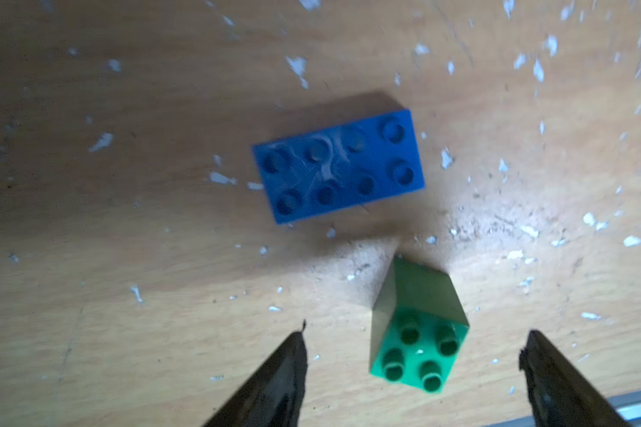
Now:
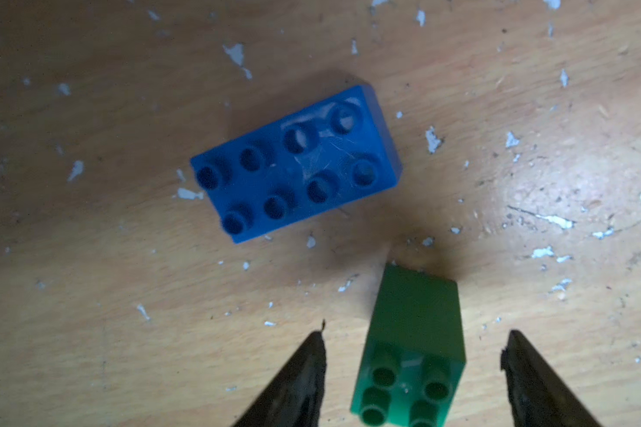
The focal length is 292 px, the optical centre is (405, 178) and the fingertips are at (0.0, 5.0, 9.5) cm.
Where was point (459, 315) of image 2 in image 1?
[457, 297]
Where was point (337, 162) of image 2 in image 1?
[383, 164]
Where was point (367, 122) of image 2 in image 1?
[411, 137]
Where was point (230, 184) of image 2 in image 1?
[288, 171]
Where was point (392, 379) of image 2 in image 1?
[416, 337]
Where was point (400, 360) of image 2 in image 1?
[421, 323]
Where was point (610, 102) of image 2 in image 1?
[569, 148]
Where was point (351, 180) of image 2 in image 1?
[393, 180]
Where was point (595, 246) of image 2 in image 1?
[552, 252]
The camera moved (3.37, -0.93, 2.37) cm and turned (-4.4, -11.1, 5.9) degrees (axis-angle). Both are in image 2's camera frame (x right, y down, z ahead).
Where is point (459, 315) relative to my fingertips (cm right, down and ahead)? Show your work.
In image 1: (457, 297)
Lens distortion: small
With the camera's turn undone = (457, 297) rotated by (4.4, 11.1, -5.9) degrees = (527, 269)
Parallax in x = 527 - 459 = 68 px
Pixels from centre = 527 - 405 = 122 px
Depth = (focal length * move right - pixels from centre * move ahead) / parallax = (292 * 3.37 - 122 * 2.37) / 68 = (984.04 - 289.14) / 68 = 694.9 / 68 = 10.2 cm
Right of the camera: about 1.9 cm
Down from the camera: about 4.5 cm
From the fingertips = (right, down, depth) - fingertips = (1.9, 4.5, 10.2) - (0.0, 5.0, 9.5) = (1.9, -0.5, 0.7) cm
Would closing now pinch that exact spot? maybe
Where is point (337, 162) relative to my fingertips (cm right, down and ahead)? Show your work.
In image 1: (383, 164)
Lens distortion: small
With the camera's turn undone = (383, 164) rotated by (4.4, 11.1, -5.9) degrees = (437, 141)
Parallax in x = 437 - 337 = 100 px
Pixels from centre = 437 - 405 = 32 px
Depth = (focal length * move right - pixels from centre * move ahead) / parallax = (292 * 3.37 - 32 * 2.37) / 100 = (984.04 - 75.84) / 100 = 908.2 / 100 = 9.1 cm
Right of the camera = (x - centre x) * depth / focal length = (337 - 405) * 9.1 / 292 = -2.1 cm
Down from the camera = (y - centre y) * depth / focal length = (162 - 178) * 9.1 / 292 = -0.5 cm
From the fingertips = (right, down, depth) - fingertips = (-2.1, -0.5, 9.1) - (0.0, 5.0, 9.5) = (-2.1, -5.5, -0.4) cm
Would closing now pinch that exact spot? no
